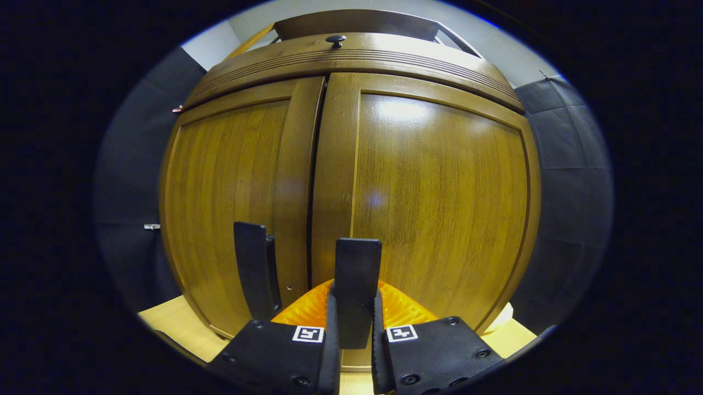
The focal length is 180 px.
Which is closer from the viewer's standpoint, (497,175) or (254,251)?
(254,251)

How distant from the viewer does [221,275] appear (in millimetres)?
157

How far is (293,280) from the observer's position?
15.3cm

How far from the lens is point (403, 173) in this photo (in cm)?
14.1

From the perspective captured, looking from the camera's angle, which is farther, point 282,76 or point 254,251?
point 282,76

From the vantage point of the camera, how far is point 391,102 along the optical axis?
0.14 meters

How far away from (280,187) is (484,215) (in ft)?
0.65

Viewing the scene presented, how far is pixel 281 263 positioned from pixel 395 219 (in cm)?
11.8

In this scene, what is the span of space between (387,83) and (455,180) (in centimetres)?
12.8

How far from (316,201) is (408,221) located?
0.263 ft

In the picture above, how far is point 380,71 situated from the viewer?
0.14 m

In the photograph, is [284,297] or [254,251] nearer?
[254,251]

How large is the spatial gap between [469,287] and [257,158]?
27.4 centimetres

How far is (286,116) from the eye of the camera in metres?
0.15

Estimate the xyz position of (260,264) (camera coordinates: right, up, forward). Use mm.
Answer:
(-72, -56, 116)

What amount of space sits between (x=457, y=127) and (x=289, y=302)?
0.27 meters

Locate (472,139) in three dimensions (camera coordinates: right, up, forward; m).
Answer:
(0.121, 0.072, 0.136)

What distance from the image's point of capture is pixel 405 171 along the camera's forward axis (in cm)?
14.1

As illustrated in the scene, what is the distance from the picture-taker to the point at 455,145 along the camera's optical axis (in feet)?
0.45

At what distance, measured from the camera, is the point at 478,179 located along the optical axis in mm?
137

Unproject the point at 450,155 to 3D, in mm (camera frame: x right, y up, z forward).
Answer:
(90, 48, 138)
